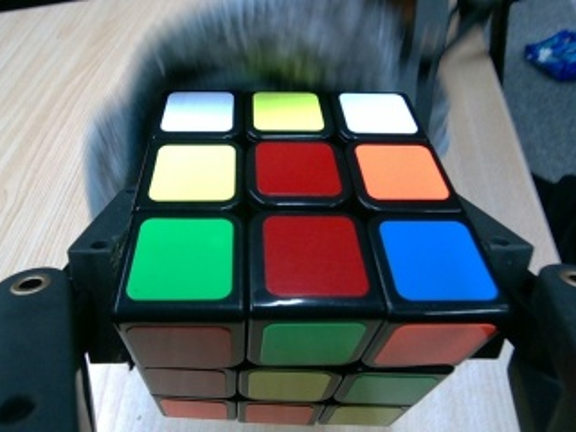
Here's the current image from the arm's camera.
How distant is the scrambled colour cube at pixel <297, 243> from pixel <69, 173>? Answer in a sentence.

The estimated distance from the scrambled colour cube at pixel <297, 243> to pixel <69, 173> is 10.7 inches.

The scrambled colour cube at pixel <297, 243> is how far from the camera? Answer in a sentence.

The camera sees the scrambled colour cube at pixel <297, 243> at a depth of 2.8 inches.

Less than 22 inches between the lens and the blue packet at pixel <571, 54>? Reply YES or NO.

NO.

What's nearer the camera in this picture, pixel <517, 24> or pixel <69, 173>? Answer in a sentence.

Of pixel <69, 173> and pixel <517, 24>, the one nearer the lens is pixel <69, 173>.

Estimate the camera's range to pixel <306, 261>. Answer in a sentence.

The picture puts pixel <306, 261> at a depth of 2.7 inches.

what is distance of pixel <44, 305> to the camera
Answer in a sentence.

The camera is separated from pixel <44, 305> by 2.5 inches.

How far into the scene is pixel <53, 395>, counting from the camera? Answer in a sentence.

The distance between the lens and pixel <53, 395> is 1.9 inches.

